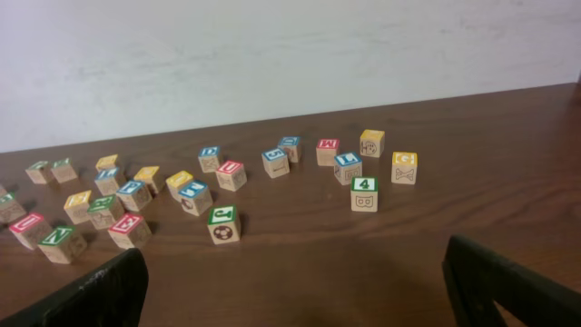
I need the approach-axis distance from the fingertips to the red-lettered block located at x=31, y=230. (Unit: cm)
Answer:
Measured along the approach axis, the fingertips are short of the red-lettered block located at x=31, y=230 by 22.0 cm.
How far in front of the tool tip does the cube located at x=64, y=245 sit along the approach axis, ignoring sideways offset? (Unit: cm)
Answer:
The remaining forward travel before the fingers are even with the cube located at x=64, y=245 is 18.9 cm.
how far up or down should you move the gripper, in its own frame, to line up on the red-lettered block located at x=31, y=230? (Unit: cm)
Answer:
The gripper's vertical error to the red-lettered block located at x=31, y=230, expressed in its own frame, is 15.6 cm down.
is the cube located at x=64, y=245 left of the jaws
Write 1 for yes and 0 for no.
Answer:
1
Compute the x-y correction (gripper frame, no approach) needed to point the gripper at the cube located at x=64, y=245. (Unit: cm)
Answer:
The sideways and vertical offset from the gripper's axis to the cube located at x=64, y=245 is 25.6 cm left and 15.3 cm down.
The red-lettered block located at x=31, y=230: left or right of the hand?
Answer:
Aligning the TCP with the red-lettered block located at x=31, y=230 requires a shift to the left.
